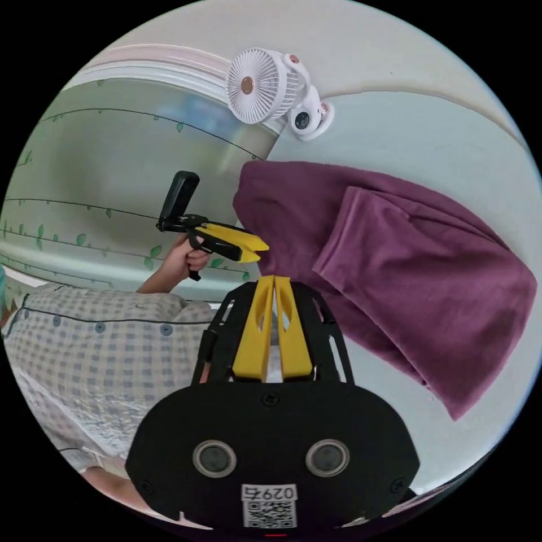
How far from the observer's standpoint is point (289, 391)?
0.046 meters

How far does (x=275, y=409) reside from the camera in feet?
0.133

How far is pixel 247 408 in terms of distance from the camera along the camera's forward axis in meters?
0.041

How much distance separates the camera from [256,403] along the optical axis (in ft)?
0.139

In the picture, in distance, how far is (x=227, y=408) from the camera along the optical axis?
0.040 m

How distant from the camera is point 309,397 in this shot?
1.71 inches

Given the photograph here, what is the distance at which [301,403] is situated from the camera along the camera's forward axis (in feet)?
0.137
